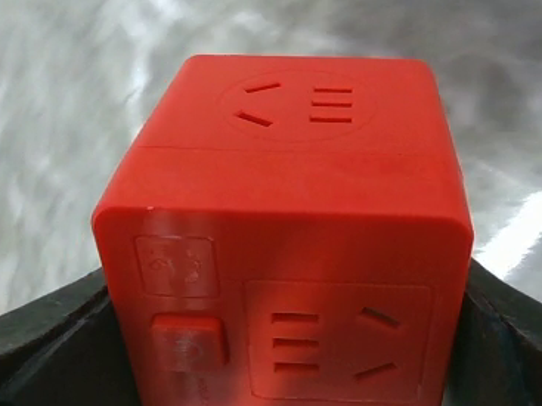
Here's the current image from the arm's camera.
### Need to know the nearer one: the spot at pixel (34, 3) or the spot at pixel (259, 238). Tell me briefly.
The spot at pixel (259, 238) is nearer the lens.

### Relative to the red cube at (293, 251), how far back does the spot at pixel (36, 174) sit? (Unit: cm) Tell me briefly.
by 16.7 centimeters

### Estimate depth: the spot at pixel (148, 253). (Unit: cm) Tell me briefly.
I'd estimate 9.4 centimeters.

